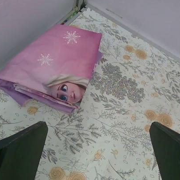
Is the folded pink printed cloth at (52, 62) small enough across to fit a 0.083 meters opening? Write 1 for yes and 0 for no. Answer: 0
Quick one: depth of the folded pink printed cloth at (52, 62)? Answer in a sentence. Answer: The folded pink printed cloth at (52, 62) appears at a camera distance of 39.5 centimeters.
